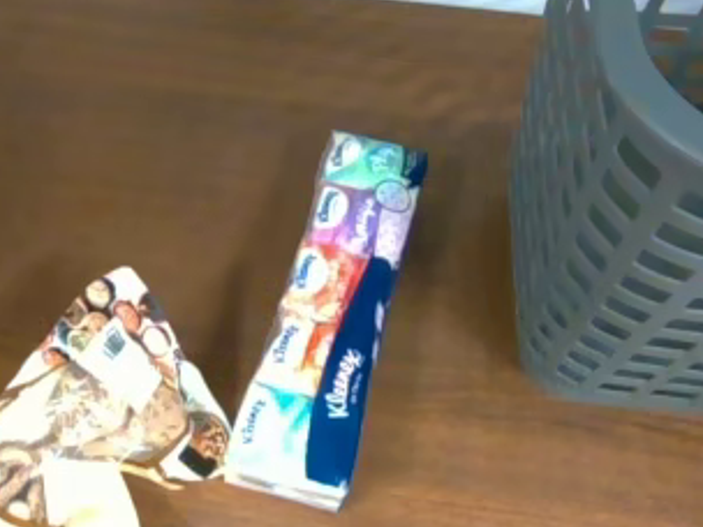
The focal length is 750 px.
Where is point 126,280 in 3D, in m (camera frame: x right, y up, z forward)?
(-0.136, -0.010, 0.442)

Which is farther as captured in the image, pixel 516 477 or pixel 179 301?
pixel 179 301

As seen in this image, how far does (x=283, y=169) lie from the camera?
61.1cm

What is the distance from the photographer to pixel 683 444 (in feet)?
1.686

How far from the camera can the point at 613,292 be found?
15.04 inches

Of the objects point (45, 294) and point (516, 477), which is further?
point (45, 294)

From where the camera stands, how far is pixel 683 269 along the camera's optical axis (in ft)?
1.155

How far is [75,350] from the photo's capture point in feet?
1.389

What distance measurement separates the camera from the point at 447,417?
50.7 centimetres

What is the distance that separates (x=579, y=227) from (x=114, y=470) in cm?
29.2

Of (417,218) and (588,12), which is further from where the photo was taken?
(417,218)

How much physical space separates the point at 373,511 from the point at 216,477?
0.334ft

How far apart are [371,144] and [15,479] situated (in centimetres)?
32.7

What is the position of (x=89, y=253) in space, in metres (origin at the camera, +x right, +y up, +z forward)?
(-0.198, 0.008, 0.550)

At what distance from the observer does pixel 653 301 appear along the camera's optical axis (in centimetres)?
37.5

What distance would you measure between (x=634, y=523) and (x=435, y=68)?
409mm

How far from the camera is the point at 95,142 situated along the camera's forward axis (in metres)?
0.609

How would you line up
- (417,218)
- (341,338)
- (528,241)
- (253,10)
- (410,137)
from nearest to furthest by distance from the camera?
(341,338) → (528,241) → (417,218) → (410,137) → (253,10)

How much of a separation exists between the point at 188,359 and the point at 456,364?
18.6cm

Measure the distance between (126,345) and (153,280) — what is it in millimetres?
107

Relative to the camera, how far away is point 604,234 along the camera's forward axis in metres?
0.369

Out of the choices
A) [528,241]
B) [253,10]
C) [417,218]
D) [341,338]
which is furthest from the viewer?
[253,10]

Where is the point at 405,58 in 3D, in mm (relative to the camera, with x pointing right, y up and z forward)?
(46, 180, 693)
